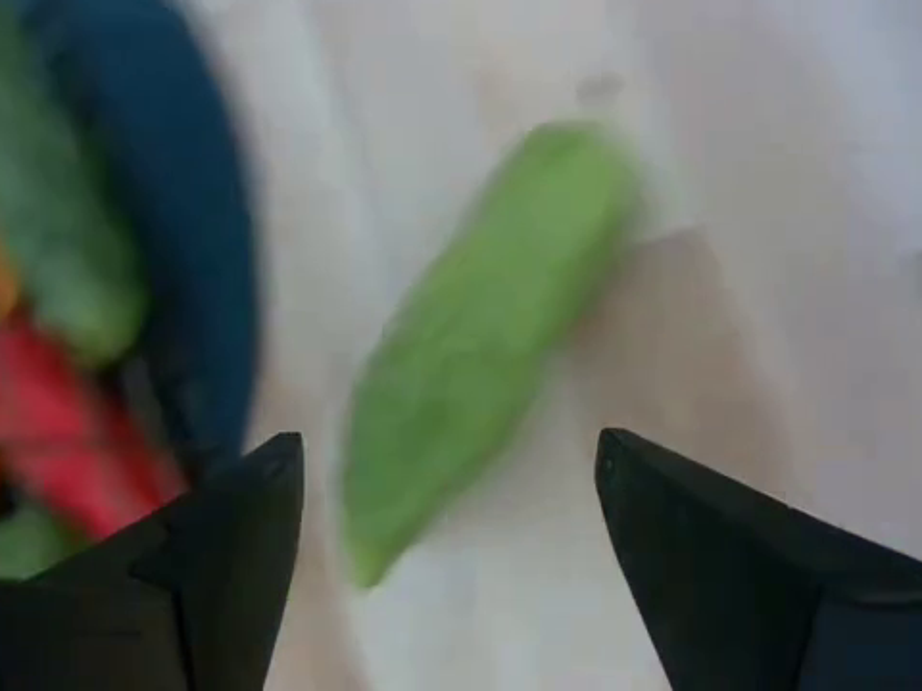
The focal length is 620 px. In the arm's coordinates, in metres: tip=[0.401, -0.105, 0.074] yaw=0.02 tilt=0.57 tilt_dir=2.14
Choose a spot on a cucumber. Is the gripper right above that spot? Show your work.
Cucumber: at (473, 365)
Spot straight below the gripper: (495, 452)
Gap right in the image ≈ -0.004 m
Gap up in the image ≈ 0.021 m
Image right, in the arm's axes = (cos(yaw), sin(yaw)) = (cos(0.02), sin(0.02)) = (1.000, 0.020)
Image up, in the arm's axes = (-sin(yaw), cos(yaw)) = (-0.020, 1.000)
Move = gap right × image right + gap up × image up = -0.004 × (1.000, 0.020) + 0.021 × (-0.020, 1.000) = (-0.004, 0.021) m
Goal = tip + move = (0.401, -0.105) + (-0.004, 0.021) = (0.397, -0.084) m
Length of the move = √((-0.004)² + 0.021²) = 0.021 m
Lined up (within 0.02 m)? 0.021 ≥ 0.02, so no
